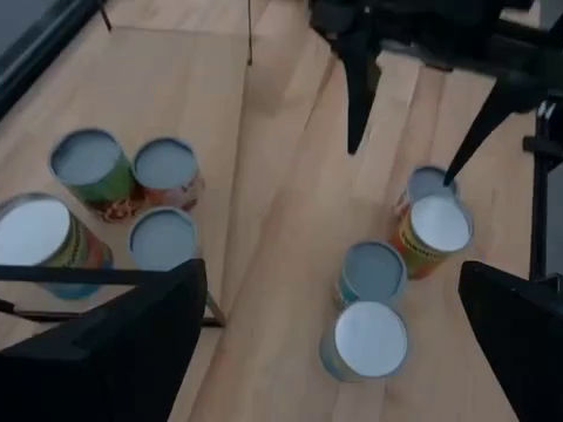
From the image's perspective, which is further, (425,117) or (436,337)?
(425,117)

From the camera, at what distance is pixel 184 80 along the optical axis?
1.701ft

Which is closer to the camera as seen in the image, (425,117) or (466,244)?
(466,244)

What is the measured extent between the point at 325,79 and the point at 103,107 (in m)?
0.316

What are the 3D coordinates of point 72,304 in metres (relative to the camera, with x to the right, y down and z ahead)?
(-0.204, 0.091, 0.381)

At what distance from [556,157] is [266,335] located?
48.8cm

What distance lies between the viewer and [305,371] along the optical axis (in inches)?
15.73

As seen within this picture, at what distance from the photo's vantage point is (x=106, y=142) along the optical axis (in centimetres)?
37.1

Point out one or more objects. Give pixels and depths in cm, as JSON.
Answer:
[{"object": "cans", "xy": [434, 229], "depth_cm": 37.7}]

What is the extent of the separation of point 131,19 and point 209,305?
52.0 cm

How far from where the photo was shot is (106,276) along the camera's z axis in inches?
10.10

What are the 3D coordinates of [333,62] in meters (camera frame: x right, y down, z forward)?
(0.084, -0.237, 0.605)

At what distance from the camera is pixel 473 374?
1.320ft

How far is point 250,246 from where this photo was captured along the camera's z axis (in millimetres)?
460

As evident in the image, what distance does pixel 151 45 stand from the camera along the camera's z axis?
54.8 centimetres

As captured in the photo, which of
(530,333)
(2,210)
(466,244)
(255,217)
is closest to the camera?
(530,333)

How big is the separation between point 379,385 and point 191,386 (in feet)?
0.642

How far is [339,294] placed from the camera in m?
0.402
